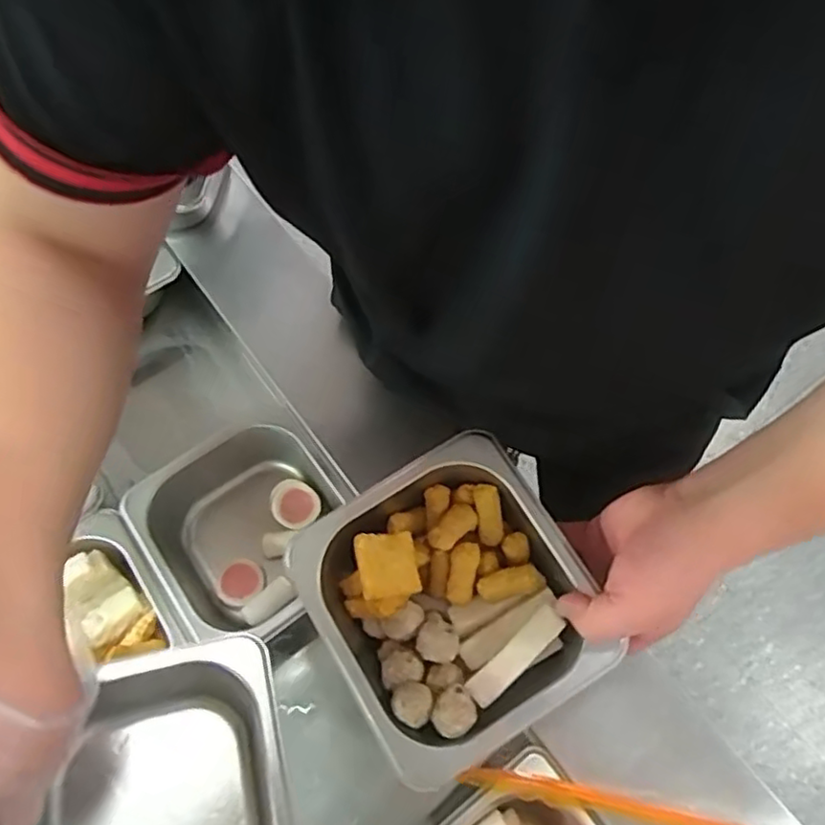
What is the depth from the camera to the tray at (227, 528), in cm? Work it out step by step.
Edges: (163, 586), (339, 486)
Actual span across the line of sight ~ 17.8 cm
Apparent span = sqrt((339 - 163)**2 + (586 - 486)**2) = 202 px
Focal length ~ 660 px
Depth = focal length * actual span / apparent span = 660 * 17.8 / 202 = 58.2 cm
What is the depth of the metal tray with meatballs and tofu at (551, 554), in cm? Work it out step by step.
Edges: (375, 485), (527, 729)
Actual span across the line of sight ~ 18.7 cm
Apparent span = sqrt((527 - 375)**2 + (729 - 485)**2) = 287 px
Depth = focal length * actual span / apparent span = 660 * 18.7 / 287 = 43.0 cm
